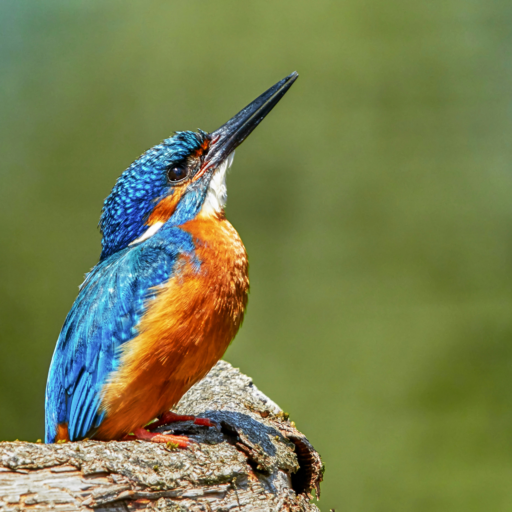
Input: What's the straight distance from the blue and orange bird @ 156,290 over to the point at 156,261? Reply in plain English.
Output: The blue and orange bird @ 156,290 and the point at 156,261 are 0.011m apart.
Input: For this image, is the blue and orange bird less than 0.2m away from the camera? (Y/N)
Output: N
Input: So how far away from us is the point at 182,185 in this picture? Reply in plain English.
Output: The point at 182,185 appears at a camera distance of 0.327m.
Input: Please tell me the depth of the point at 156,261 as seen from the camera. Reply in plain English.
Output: In camera coordinates, the point at 156,261 has a depth of 0.294m.
